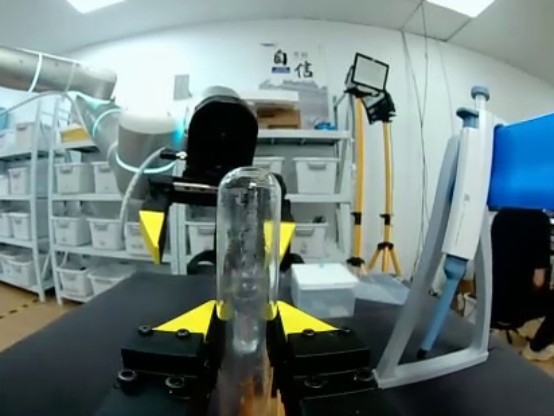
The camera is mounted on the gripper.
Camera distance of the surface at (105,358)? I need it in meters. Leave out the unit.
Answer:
0.274
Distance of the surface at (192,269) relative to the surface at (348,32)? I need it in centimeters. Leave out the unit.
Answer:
246.7
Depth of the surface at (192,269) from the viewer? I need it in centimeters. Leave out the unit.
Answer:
131.7
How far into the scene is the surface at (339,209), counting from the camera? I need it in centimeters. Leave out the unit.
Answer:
223.1
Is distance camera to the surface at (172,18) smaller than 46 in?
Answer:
no
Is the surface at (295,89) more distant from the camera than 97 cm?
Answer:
yes
